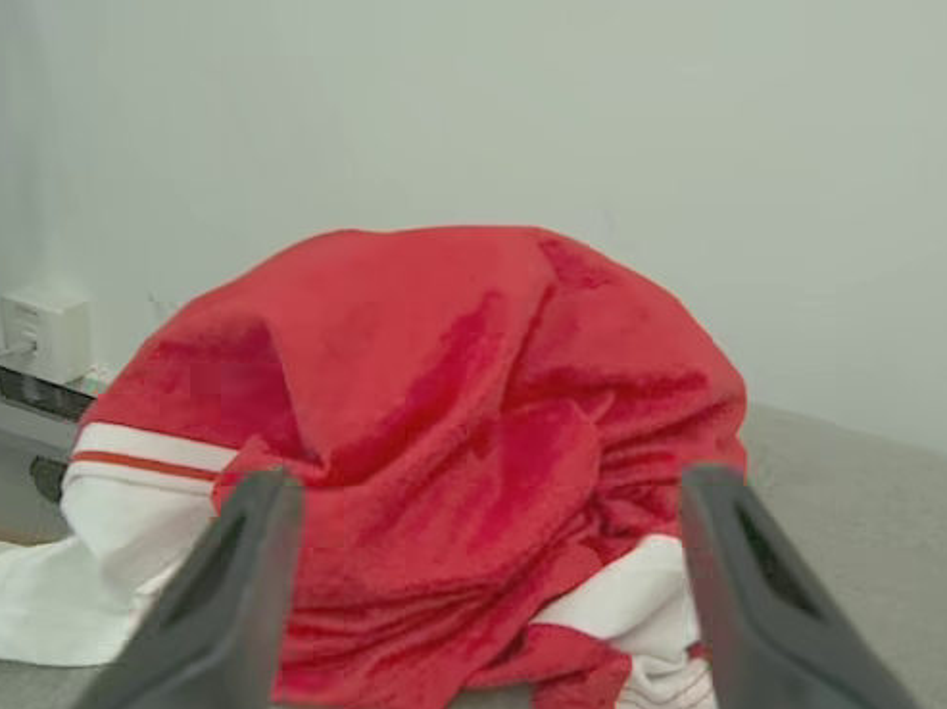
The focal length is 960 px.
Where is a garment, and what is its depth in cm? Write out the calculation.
Position in the image: (488, 391)
Edges: (340, 707), (396, 232)
Apparent size = √((396 - 340)² + (707 - 232)²) = 478 px
True size ≈ 14.2 cm
Depth = focal length × true size / apparent size = 960 × 14.2 / 478 = 28.5 cm
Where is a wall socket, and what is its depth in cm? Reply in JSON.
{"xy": [45, 317], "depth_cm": 100.8}
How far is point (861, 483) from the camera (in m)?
0.407
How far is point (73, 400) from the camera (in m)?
1.049
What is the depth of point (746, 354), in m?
0.748
